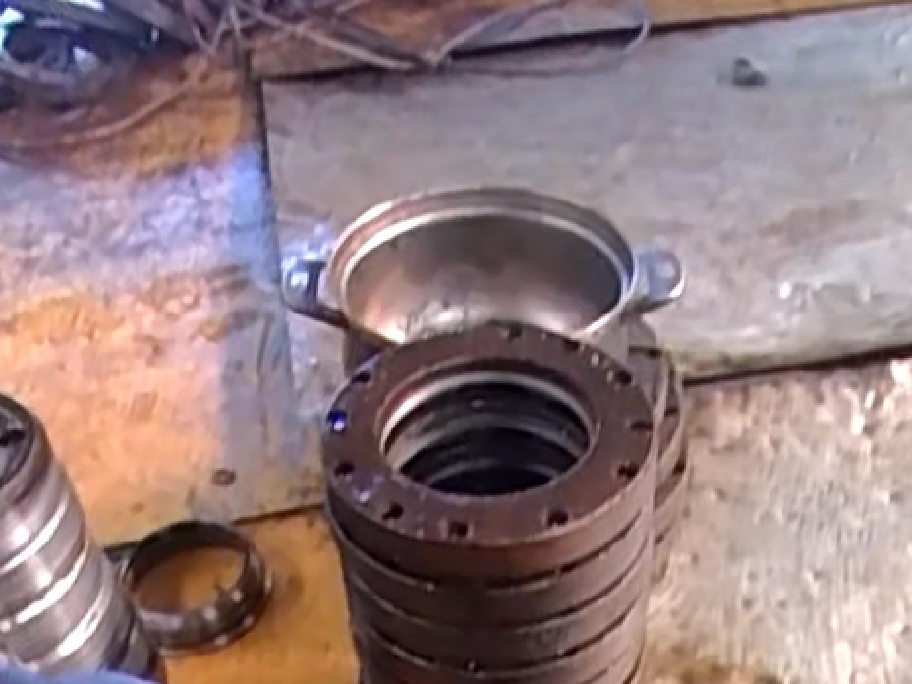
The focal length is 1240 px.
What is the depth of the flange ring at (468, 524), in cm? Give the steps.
Edges: (320, 449), (654, 449)
Physical size ~ 20.6 cm
Size in pixels = 654 - 320 = 334 px
Depth = focal length * physical size / size in pixels = 1240 * 20.6 / 334 = 76.5 cm
